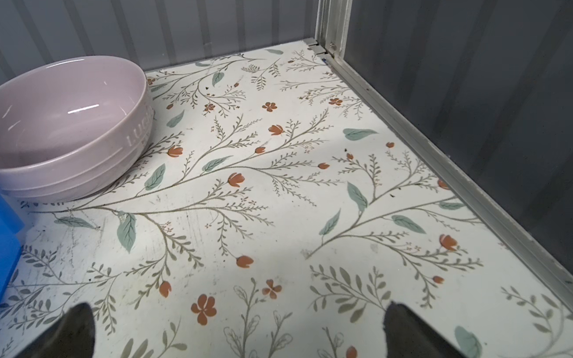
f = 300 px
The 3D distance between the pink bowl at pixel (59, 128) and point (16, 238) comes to 14.5 centimetres.
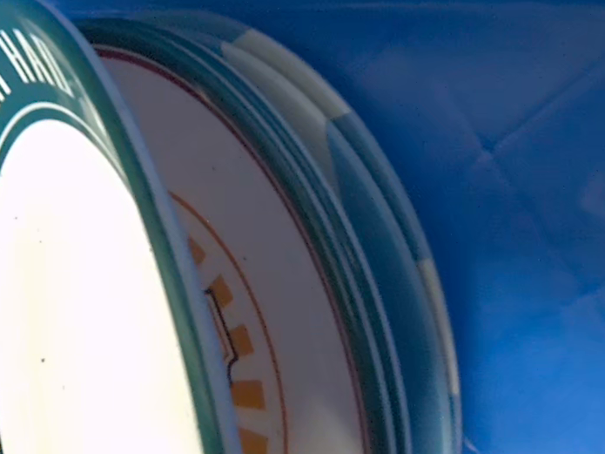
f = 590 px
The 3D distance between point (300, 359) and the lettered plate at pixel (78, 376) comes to 8.3 centimetres.
